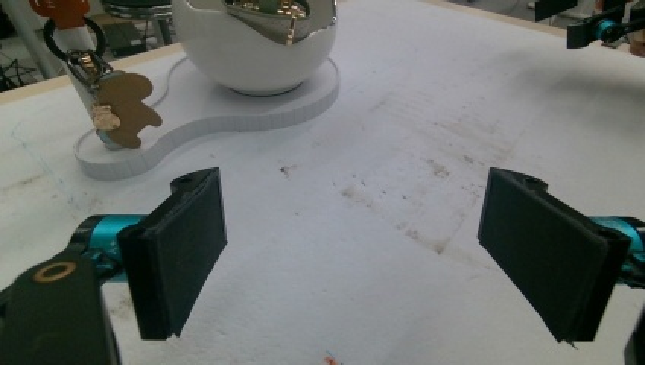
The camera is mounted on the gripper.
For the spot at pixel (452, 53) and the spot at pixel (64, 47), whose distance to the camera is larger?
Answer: In terms of distance to the camera, between the spot at pixel (452, 53) and the spot at pixel (64, 47) the larger belongs to the spot at pixel (452, 53).
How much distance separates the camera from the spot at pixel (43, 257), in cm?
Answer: The camera sees the spot at pixel (43, 257) at a depth of 18.4 cm.
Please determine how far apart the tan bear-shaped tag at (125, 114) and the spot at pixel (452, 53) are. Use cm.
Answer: The distance of the tan bear-shaped tag at (125, 114) from the spot at pixel (452, 53) is about 38.7 cm.
